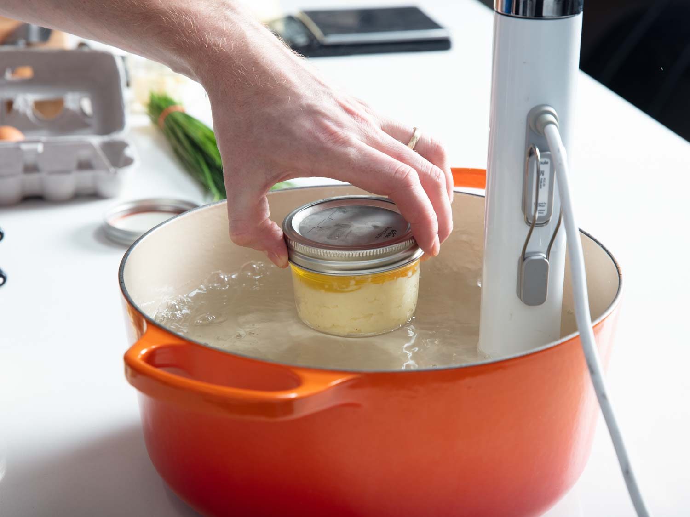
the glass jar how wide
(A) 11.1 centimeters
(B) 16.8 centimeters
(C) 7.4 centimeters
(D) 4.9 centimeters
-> (C) 7.4 centimeters
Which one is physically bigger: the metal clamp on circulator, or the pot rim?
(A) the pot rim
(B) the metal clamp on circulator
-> (A) the pot rim
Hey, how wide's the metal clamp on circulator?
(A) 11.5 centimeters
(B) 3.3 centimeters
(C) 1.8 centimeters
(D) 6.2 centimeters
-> (C) 1.8 centimeters
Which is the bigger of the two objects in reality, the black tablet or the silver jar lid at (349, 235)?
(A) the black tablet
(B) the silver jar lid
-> (A) the black tablet
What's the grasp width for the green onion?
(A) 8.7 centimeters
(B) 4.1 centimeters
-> (B) 4.1 centimeters
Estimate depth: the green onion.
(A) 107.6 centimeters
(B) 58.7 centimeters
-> (A) 107.6 centimeters
